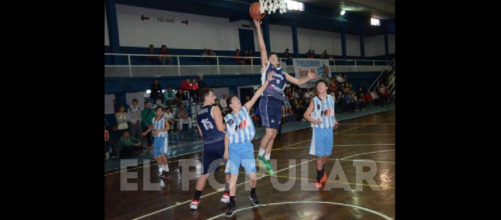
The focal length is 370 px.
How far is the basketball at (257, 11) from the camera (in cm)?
649.6
